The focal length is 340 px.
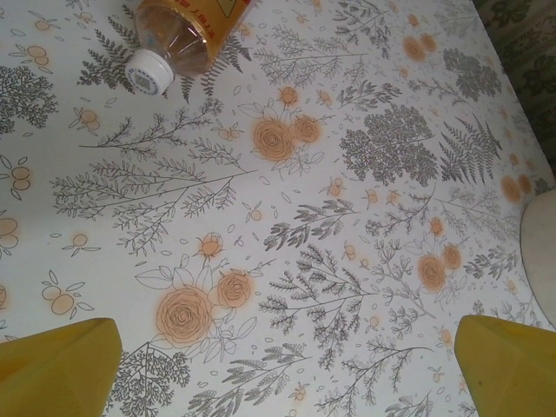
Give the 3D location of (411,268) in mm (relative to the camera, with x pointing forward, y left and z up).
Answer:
(352, -136, -62)

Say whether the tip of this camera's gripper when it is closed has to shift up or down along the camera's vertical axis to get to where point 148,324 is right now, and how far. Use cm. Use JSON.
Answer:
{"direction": "down", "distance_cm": 4.6}

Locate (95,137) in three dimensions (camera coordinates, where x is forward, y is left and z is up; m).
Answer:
(0.251, 0.139, 0.053)

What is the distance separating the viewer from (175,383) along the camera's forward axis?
0.231 m

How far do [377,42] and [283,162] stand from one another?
9.38 inches

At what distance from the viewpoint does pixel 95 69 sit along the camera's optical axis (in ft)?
0.870

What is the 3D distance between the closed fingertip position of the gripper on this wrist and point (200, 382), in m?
0.179

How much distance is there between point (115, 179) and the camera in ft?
0.819

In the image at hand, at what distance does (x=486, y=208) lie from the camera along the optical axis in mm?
436

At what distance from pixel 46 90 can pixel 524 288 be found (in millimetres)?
546

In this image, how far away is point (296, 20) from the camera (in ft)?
1.243

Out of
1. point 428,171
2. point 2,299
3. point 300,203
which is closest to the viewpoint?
point 2,299

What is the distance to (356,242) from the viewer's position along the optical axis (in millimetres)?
330

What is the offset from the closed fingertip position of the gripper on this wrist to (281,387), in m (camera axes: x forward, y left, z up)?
(0.167, 0.001, -0.104)

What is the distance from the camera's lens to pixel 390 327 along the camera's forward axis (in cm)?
32.0

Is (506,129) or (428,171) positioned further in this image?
(506,129)

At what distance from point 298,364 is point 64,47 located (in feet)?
1.017

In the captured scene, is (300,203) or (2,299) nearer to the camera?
(2,299)

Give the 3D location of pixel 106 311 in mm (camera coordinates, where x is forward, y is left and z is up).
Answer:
(225, 117, -69)

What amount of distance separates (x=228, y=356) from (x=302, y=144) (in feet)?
0.662

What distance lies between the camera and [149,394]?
222 mm

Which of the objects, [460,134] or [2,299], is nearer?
[2,299]

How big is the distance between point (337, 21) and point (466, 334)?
1.357ft

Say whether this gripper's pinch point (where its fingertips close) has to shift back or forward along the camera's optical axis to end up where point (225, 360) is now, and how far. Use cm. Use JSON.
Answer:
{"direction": "forward", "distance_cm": 15.5}

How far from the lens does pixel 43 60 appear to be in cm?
25.0

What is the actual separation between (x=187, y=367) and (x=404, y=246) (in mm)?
241

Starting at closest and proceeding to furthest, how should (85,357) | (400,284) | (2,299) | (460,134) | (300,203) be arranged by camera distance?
(85,357), (2,299), (300,203), (400,284), (460,134)
